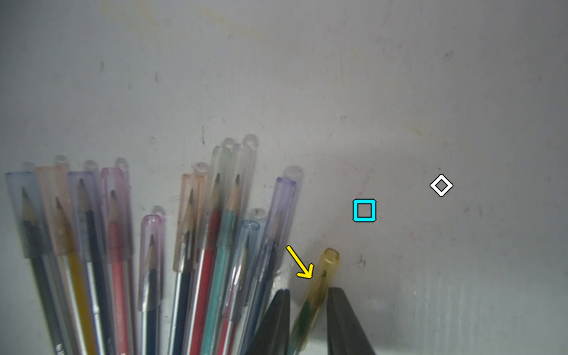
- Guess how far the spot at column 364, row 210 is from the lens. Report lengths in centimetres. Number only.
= 9.1
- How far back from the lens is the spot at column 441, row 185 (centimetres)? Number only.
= 8.4
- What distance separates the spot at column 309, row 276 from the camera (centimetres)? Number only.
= 9.7
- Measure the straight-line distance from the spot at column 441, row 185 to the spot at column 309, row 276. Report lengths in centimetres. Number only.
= 7.3
